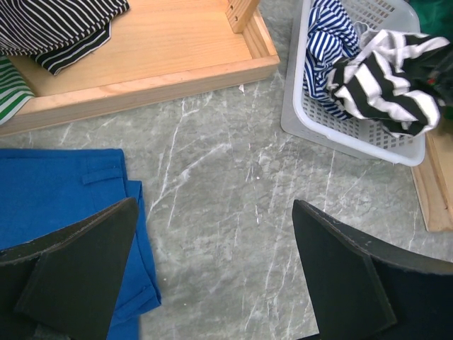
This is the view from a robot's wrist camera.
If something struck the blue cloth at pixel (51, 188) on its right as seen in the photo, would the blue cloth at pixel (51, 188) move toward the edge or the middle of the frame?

the edge

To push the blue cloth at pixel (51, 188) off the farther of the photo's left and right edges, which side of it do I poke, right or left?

left

